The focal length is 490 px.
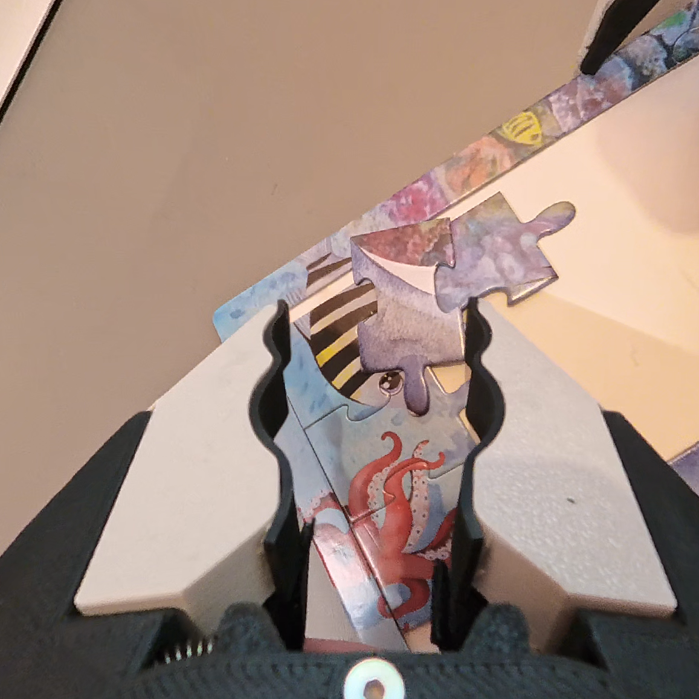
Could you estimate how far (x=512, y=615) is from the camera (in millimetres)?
58

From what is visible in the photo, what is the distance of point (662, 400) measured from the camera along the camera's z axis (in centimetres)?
13.2

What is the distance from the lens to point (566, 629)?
6.0 centimetres

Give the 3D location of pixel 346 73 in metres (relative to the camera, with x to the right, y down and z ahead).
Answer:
(0.000, -0.100, 0.179)

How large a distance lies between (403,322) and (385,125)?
71 millimetres

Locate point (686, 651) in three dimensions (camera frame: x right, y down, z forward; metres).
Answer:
(0.039, 0.035, 0.053)

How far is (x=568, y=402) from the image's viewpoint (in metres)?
0.091

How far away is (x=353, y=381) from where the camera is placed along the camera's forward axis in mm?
161

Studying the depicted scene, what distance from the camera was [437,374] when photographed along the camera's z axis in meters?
0.153

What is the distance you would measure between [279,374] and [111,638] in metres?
0.056

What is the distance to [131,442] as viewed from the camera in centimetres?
8.7

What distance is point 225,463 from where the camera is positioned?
82 millimetres

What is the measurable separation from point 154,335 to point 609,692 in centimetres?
17.6

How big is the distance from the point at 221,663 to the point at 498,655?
0.100 ft

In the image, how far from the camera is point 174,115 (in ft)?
0.655

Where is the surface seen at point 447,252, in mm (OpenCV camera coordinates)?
(32, -31, 157)
